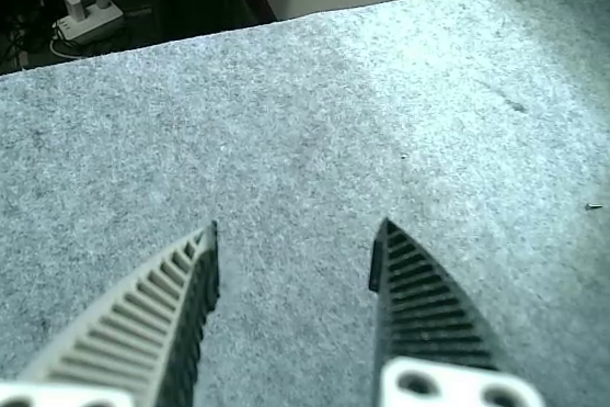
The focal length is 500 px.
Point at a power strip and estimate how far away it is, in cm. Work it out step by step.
Position in the image: (102, 22)
Edge pixels: (63, 37), (120, 11)
Apparent span = sqrt((120 - 63)**2 + (37 - 11)**2) = 63 px
Actual span ~ 13.5 cm
Depth = focal length * actual span / apparent span = 500 * 13.5 / 63 = 107.1 cm
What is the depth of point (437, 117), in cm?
29.9
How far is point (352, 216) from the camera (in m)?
0.26
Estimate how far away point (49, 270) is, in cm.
22.1
